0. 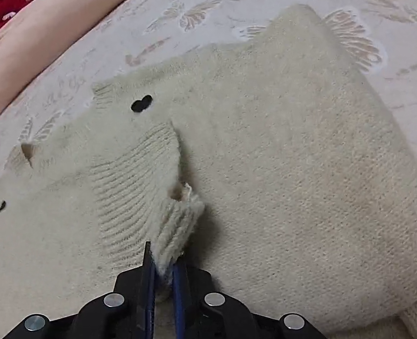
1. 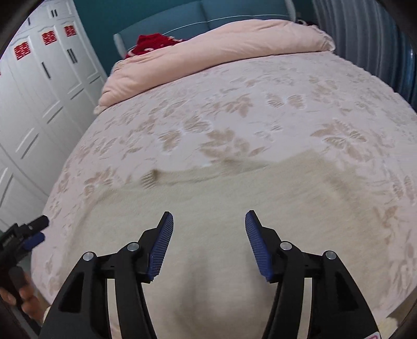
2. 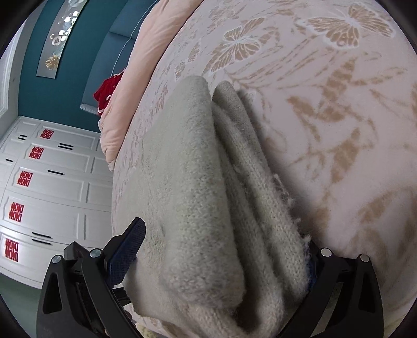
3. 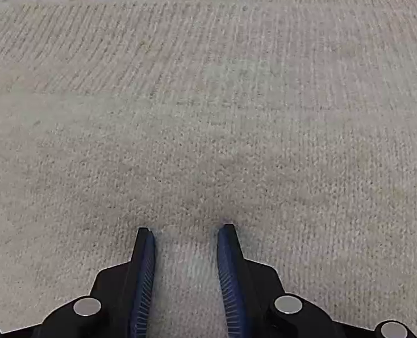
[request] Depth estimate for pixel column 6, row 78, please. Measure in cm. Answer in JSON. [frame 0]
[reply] {"answer_cm": 50.9}
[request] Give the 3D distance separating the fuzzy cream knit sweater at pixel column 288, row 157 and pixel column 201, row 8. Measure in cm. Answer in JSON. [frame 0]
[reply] {"answer_cm": 27.2}
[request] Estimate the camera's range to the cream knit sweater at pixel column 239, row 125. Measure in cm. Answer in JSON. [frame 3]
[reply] {"answer_cm": 12.7}
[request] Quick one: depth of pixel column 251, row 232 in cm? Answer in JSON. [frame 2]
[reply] {"answer_cm": 7.9}
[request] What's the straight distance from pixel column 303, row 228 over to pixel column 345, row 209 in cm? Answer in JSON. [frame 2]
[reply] {"answer_cm": 3.0}
